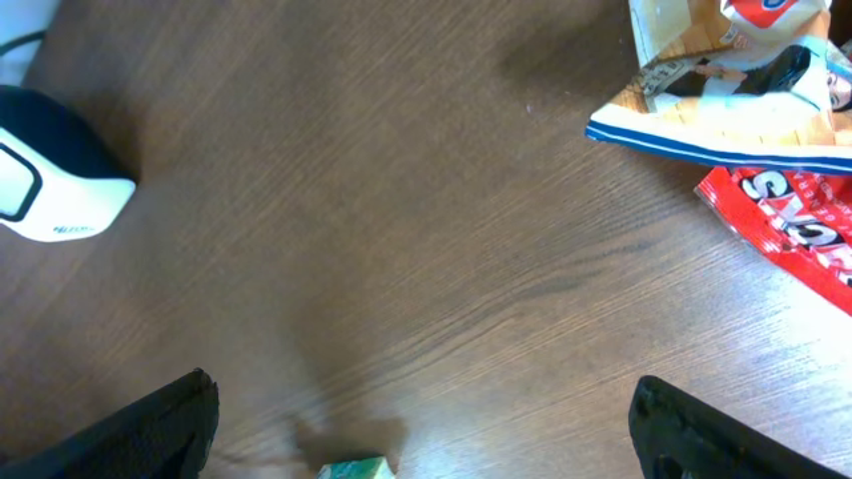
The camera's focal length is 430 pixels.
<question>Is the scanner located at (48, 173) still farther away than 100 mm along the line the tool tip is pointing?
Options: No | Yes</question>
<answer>Yes</answer>
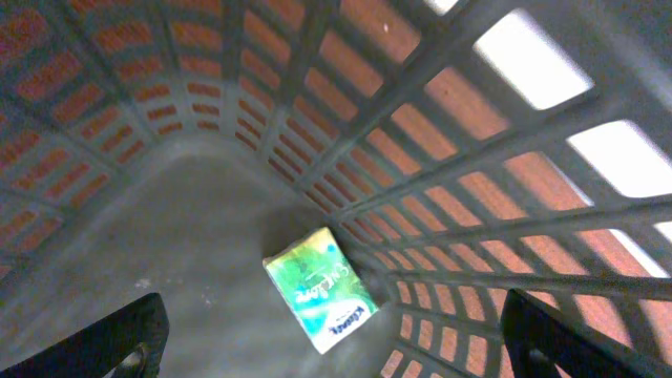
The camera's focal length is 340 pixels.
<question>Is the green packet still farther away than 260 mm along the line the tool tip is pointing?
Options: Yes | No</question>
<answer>No</answer>
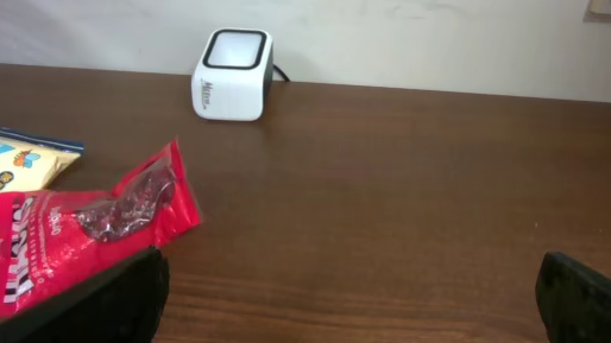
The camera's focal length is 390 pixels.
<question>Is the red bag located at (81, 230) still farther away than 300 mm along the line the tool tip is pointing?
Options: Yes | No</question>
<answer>No</answer>
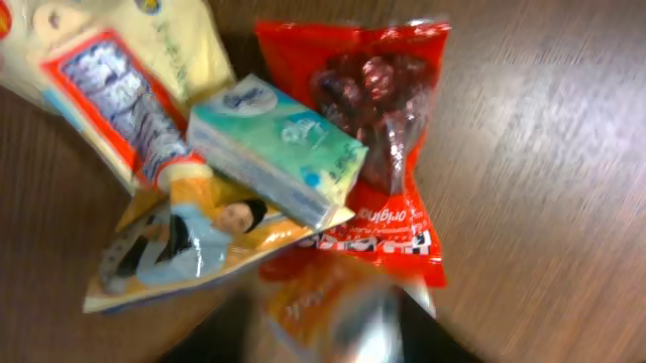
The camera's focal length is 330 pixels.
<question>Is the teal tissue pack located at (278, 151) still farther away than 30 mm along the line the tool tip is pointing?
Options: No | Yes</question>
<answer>Yes</answer>
